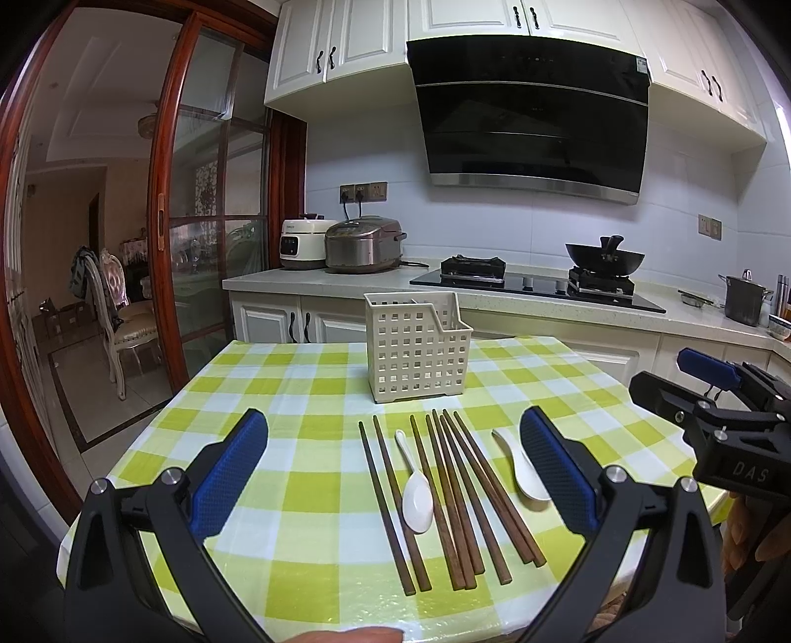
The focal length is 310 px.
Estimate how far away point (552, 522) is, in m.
0.217
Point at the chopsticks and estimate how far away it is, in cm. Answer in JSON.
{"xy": [442, 509], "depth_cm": 24.9}
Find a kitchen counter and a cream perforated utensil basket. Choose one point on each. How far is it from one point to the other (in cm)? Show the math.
Kitchen counter: at (495, 292), depth ~ 80.0 cm
Cream perforated utensil basket: at (418, 359), depth ~ 43.2 cm
Offset across the image ~ 27.8 cm
Depth offset = 80.0 - 43.2 = 36.8 cm
Total distance = sqrt(offset across the image**2 + depth offset**2) = sqrt(27.8**2 + 36.8**2) = 46.1 cm
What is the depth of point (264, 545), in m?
0.197
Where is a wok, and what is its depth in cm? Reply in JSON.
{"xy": [605, 257], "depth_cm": 76.2}
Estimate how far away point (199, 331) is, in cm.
118.3
